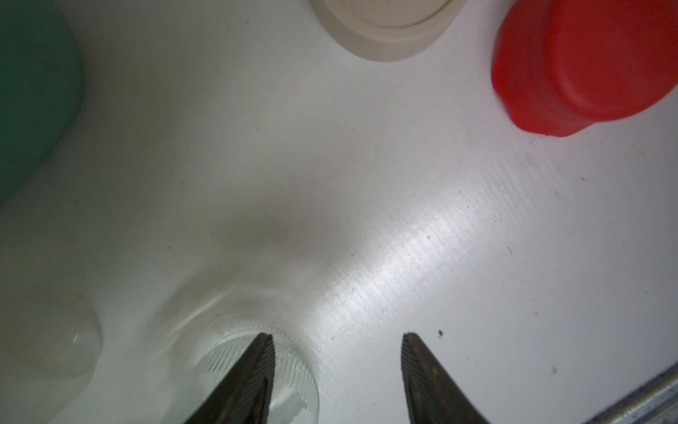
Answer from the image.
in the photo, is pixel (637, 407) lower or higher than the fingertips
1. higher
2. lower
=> 2.
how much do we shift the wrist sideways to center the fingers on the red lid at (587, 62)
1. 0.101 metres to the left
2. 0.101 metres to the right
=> 2.
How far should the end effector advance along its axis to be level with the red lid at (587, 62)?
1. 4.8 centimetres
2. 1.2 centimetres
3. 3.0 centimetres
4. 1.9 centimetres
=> 1.
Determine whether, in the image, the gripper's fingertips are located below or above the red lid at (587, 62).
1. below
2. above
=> 1.
